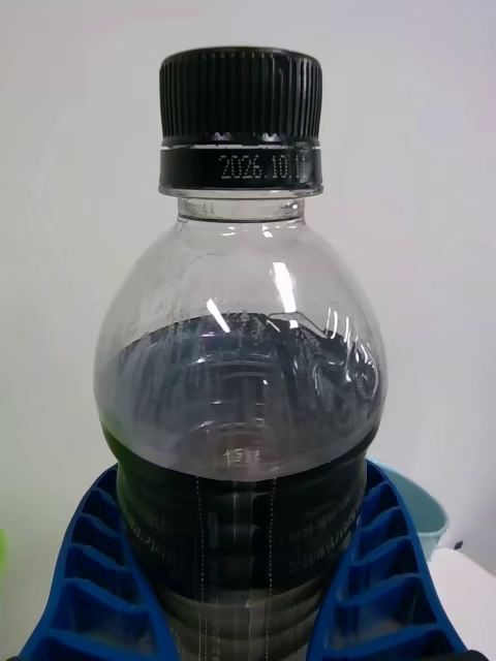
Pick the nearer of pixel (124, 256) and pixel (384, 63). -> pixel (124, 256)
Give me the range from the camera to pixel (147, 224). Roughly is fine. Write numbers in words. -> three hundred thirty-six millimetres
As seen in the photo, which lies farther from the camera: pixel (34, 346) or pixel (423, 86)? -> pixel (423, 86)
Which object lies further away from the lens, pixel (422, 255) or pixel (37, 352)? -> pixel (422, 255)
